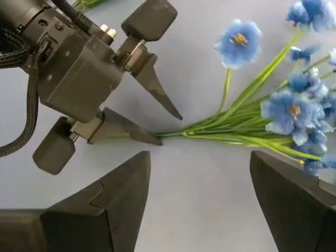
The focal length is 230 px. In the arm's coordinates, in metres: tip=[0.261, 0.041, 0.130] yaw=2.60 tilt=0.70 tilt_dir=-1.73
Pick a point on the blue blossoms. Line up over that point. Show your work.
Blue blossoms: at (312, 105)
Spot straight below the gripper: (236, 177)
Offset right in the image ~ 0.072 m
Offset up in the image ~ 0.057 m
Image right, in the arm's axes = (cos(yaw), sin(yaw)) = (cos(2.60), sin(2.60)) = (-0.857, 0.516)
Image up, in the arm's axes = (-sin(yaw), cos(yaw)) = (-0.516, -0.857)
Move = offset right * image right + offset up * image up = 0.072 * (-0.857, 0.516) + 0.057 * (-0.516, -0.857) = (-0.091, -0.012) m
New position = tip + move = (0.261, 0.041) + (-0.091, -0.012) = (0.170, 0.029) m
Length of the move = sqrt((-0.091)**2 + (-0.012)**2) = 0.092 m
Lined up to begin with (within 0.02 m)? 0.092 >= 0.02, so no
